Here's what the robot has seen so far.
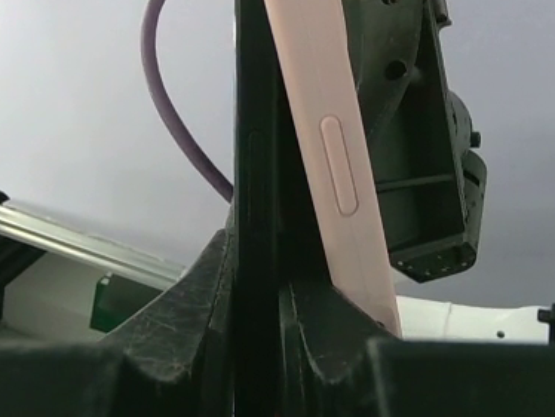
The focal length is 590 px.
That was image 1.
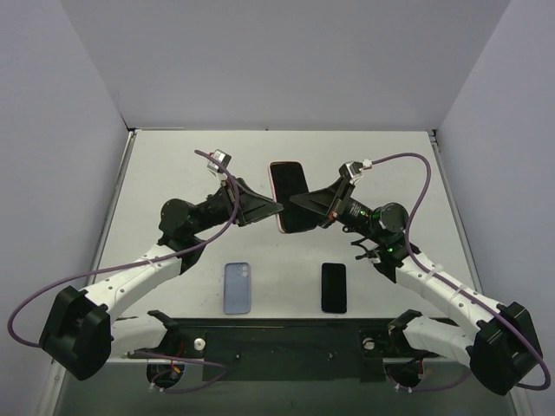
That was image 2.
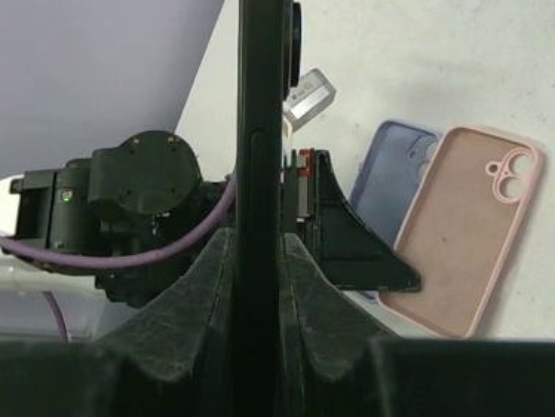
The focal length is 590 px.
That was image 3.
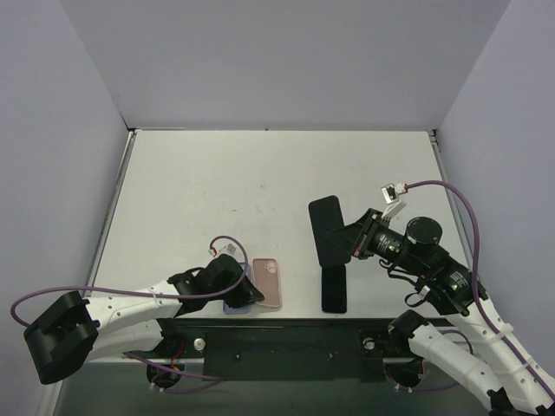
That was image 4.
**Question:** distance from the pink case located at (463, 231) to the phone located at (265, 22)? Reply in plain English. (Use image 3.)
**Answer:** The distance is about 37.4 cm.

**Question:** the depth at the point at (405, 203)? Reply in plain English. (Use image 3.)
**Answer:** Its depth is about 48.6 cm.

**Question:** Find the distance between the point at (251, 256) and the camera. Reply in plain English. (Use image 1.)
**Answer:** 10.6 cm or so.

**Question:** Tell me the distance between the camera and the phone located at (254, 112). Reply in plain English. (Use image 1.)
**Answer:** Estimated at 10.6 cm.

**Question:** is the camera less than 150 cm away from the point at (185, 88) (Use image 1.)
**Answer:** Yes

